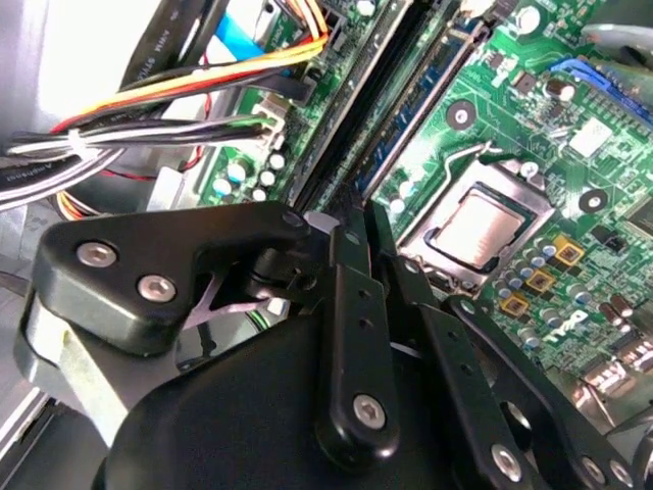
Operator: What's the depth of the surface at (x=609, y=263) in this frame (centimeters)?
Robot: 19.7 centimeters.
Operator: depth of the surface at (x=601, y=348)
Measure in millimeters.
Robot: 228 millimeters.
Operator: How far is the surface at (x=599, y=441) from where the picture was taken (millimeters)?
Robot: 89 millimeters.
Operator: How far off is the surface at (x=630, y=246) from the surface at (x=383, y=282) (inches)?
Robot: 5.8 inches.
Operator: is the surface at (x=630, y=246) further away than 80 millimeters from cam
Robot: Yes.
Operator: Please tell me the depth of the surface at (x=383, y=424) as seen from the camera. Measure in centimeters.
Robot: 6.5 centimeters.
